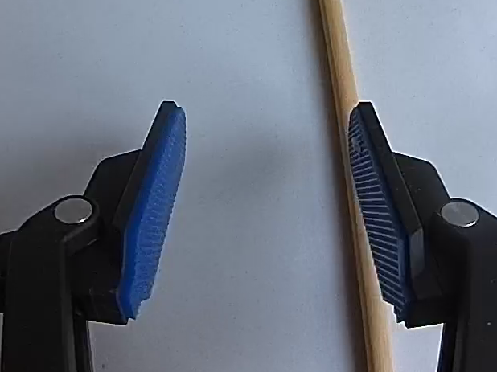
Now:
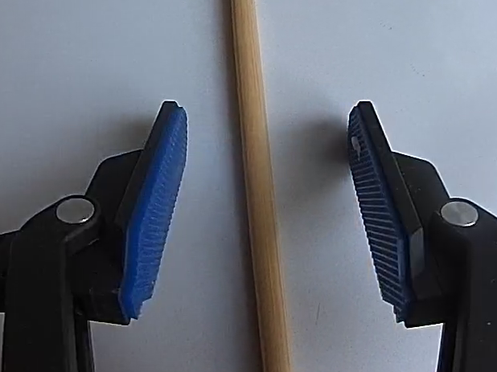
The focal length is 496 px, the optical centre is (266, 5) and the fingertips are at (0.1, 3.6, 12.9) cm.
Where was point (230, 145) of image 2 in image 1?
[322, 123]
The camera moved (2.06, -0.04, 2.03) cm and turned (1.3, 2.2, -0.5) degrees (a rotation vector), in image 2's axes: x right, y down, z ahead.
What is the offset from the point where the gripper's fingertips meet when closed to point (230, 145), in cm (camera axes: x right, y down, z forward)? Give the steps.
In image 1: (322, 123)
Lens distortion: small
Without the rotation = (322, 123) rotated by (-1.3, -2.2, 0.5) degrees = (302, 135)
Parallax in x = 302 - 230 = 72 px
Pixels from centre = 302 - 266 = 36 px
Depth = (focal length * move right - pixels from centre * move ahead) / parallax = (496 * 2.06 - 36 * 2.03) / 72 = (1021.76 - 73.08) / 72 = 948.68 / 72 = 13.2 cm
Right of the camera = (x - centre x) * depth / focal length = (230 - 266) * 13.2 / 496 = -1.0 cm
Down from the camera = (y - centre y) * depth / focal length = (145 - 5) * 13.2 / 496 = 3.7 cm
From the fingertips = (right, down, depth) - fingertips = (-1.0, 3.7, 13.2) - (0.1, 3.6, 12.9) = (-1.1, 0.1, 0.3) cm
Is that point where the fingertips would close? yes
